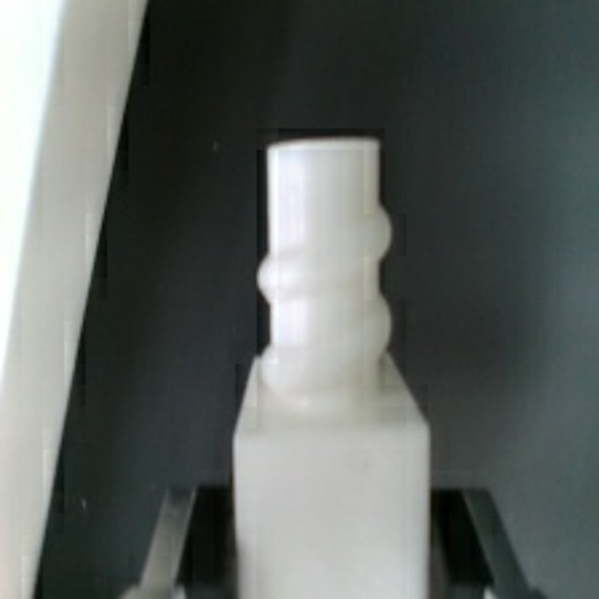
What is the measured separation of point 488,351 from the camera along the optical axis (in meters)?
0.122

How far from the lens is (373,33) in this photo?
11.4cm

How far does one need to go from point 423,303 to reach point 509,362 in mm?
26

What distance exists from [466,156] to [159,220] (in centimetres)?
8.7

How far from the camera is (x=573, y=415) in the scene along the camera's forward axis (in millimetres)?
122

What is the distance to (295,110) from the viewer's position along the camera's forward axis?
11.7 cm

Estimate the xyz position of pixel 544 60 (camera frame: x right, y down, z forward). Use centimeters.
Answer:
(6.4, -3.5, 11.2)

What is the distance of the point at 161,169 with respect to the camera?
0.120m

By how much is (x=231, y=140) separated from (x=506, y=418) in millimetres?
91

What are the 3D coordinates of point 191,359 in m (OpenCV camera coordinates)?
(-0.034, 0.011, 0.127)

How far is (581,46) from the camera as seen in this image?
111 mm

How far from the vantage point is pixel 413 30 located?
113mm

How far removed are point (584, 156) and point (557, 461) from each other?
4.9 cm

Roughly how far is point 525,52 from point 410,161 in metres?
0.033

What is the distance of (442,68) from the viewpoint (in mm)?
114

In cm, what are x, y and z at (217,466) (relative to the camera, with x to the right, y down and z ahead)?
(-2.7, 3.0, 13.1)

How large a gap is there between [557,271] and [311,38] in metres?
0.077

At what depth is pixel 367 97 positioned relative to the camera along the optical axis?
11.6 centimetres
